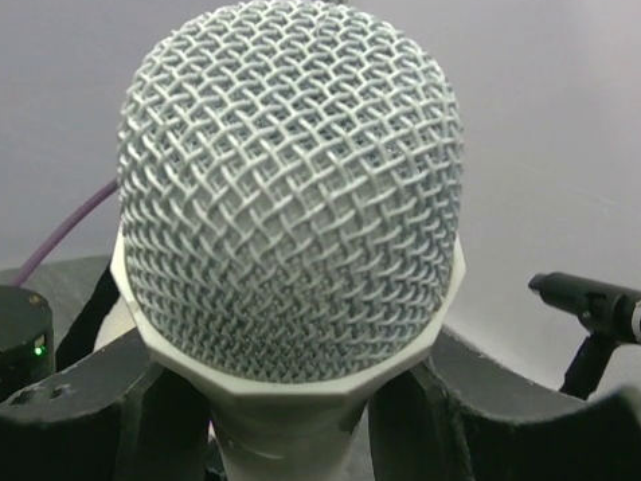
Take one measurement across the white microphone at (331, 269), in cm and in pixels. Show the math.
Physical span ≈ 5.2 cm
Edges: (112, 269), (462, 269)
Span in the image = 462 − 112 = 350 px
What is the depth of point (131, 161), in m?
0.074
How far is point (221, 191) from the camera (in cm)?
6.8
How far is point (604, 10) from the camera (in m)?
0.629
